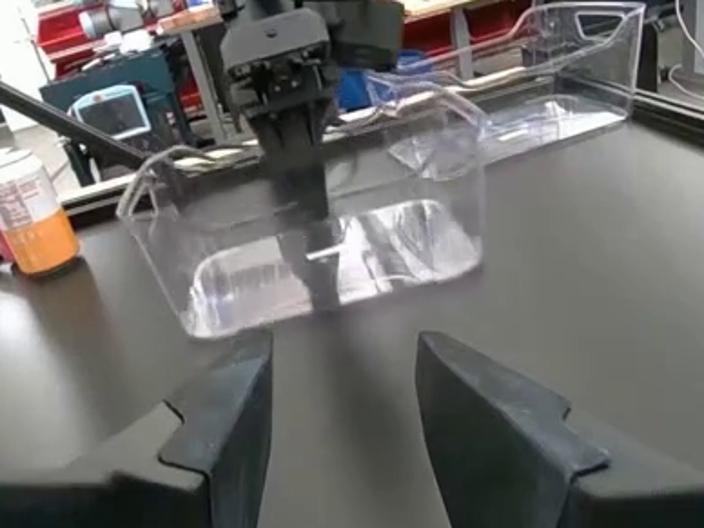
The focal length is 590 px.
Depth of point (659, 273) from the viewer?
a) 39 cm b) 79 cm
a

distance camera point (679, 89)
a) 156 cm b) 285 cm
b

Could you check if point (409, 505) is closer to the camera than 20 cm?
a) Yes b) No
b

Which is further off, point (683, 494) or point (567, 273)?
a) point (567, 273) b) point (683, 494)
a

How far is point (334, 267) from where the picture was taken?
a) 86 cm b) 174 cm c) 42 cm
c

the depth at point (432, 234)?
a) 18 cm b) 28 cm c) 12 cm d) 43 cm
d

